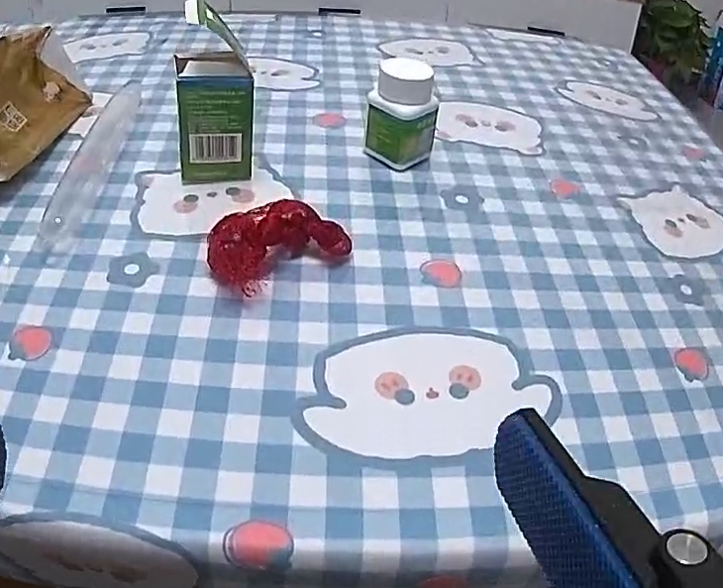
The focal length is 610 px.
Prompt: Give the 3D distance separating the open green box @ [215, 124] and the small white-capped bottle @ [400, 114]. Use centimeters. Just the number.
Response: 12.2

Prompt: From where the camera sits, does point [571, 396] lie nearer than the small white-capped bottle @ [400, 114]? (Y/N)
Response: Y

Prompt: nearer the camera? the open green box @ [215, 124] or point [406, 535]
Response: point [406, 535]

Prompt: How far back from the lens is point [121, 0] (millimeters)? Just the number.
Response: 1397

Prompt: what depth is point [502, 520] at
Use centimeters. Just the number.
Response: 24.1

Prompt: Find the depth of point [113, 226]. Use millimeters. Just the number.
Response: 351

